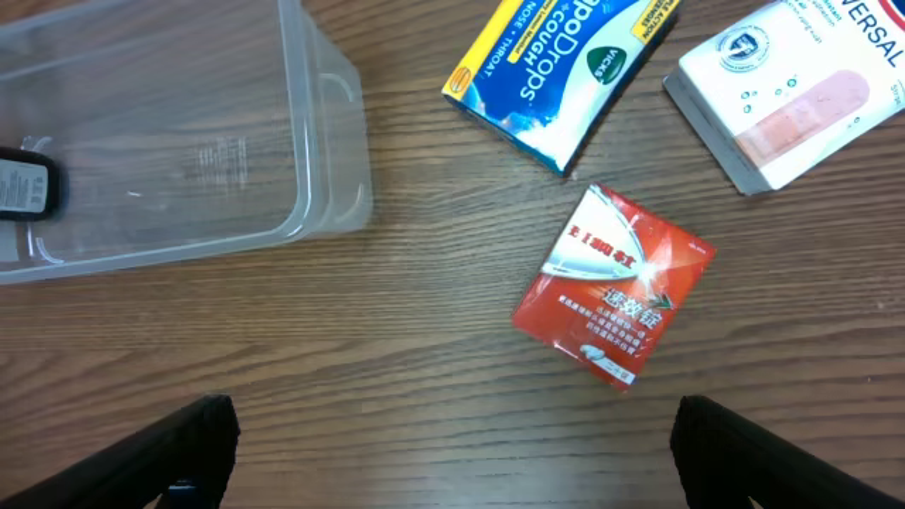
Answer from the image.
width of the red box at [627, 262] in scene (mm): 69
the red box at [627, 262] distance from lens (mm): 233
